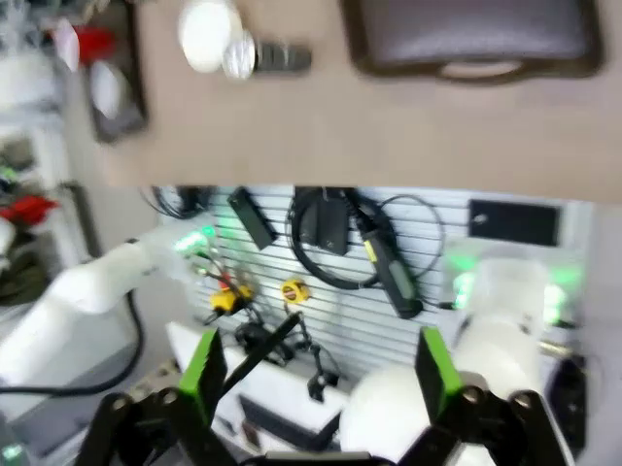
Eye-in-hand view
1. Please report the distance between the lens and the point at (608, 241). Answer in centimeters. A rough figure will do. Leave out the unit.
48
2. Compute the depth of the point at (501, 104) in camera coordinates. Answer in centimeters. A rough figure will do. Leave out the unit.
31
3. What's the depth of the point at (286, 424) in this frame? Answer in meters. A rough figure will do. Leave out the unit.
0.96
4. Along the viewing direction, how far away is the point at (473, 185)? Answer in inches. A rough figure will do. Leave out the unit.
14
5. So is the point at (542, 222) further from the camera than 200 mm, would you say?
Yep.
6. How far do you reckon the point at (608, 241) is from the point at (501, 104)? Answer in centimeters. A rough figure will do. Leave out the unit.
41
